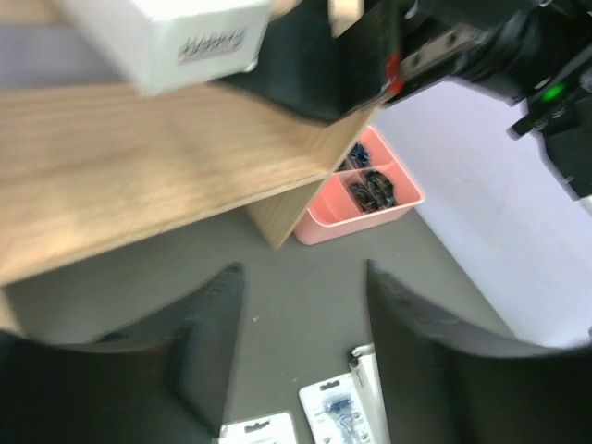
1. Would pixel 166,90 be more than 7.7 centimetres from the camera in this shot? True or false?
True
